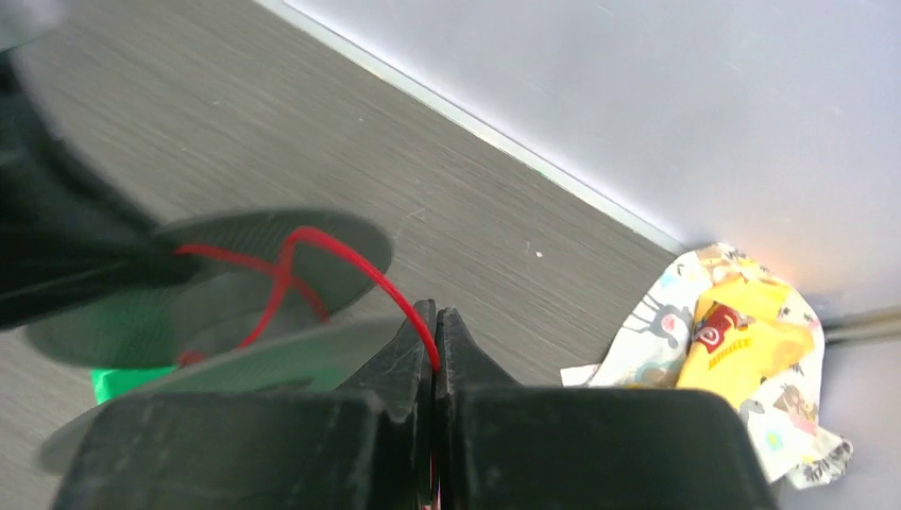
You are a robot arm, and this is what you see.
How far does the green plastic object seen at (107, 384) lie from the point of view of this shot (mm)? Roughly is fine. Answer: 372
